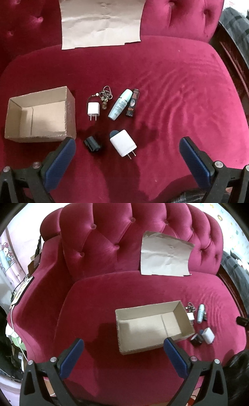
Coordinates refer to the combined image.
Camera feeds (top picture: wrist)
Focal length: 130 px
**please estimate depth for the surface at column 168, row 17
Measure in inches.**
16.1 inches.

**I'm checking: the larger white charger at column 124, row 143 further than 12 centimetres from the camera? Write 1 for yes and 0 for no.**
1

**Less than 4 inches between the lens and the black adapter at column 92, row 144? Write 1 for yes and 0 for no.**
0

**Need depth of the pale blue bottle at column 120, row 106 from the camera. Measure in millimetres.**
I'd estimate 308 millimetres.

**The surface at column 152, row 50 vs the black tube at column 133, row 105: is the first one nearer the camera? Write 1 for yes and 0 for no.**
0

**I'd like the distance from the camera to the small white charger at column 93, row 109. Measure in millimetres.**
I'd say 303 millimetres.

